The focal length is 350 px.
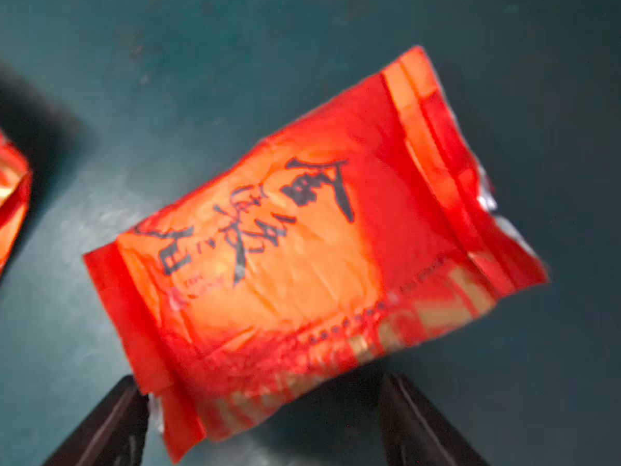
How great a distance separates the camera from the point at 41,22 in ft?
0.317

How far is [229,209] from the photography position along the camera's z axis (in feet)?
0.263

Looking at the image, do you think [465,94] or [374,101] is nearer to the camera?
[374,101]

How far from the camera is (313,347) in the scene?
82 mm

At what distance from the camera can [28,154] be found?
0.100 metres

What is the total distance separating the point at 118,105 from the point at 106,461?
0.090 m

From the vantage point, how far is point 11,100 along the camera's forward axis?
9.8cm

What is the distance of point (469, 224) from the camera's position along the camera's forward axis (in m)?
0.083

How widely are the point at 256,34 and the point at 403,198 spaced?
6.3 centimetres

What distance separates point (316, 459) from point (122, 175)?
9.9cm

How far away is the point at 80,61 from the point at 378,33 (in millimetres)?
94

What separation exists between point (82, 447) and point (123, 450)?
17 mm

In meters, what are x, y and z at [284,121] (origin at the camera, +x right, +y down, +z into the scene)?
(-0.008, -0.031, 0.102)

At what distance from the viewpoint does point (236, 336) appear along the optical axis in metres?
0.081

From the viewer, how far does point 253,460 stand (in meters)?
0.109

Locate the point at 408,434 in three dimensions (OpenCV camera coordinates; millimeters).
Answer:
(19, 39, 82)

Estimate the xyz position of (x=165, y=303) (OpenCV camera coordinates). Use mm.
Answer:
(-36, 16, 82)

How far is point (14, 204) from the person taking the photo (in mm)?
92

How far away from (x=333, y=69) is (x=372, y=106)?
28mm

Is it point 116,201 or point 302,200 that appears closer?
point 302,200
